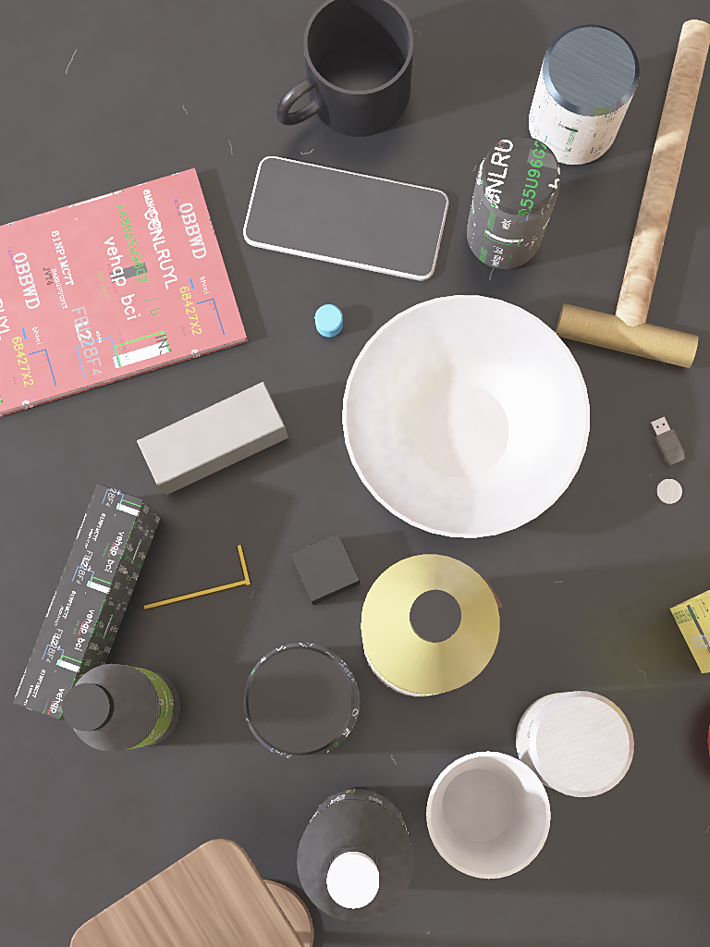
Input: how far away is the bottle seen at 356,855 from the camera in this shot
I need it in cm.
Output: Depth: 84.4 centimeters.
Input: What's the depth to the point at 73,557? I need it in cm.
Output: Roughly 108.5 centimeters from the viewpoint.
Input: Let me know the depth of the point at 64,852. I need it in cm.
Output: 114.0 centimeters or so.
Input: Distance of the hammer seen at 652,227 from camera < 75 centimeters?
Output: no
